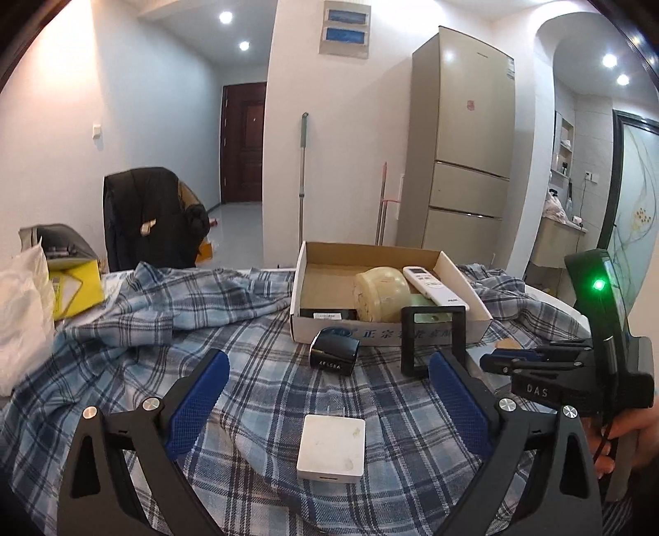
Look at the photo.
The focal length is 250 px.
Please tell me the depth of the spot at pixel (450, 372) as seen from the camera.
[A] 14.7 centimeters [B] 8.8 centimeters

B

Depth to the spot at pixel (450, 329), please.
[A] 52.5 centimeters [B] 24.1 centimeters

B

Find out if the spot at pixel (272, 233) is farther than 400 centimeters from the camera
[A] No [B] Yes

A

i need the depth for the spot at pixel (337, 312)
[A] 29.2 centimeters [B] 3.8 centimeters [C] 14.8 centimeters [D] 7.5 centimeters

A

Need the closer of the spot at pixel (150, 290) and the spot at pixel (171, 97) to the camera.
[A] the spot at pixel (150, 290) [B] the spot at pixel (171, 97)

A

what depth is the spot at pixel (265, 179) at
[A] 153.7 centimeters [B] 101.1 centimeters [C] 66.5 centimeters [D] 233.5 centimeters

A

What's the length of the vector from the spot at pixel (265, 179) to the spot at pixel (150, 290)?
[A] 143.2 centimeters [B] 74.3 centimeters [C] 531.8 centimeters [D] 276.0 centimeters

A

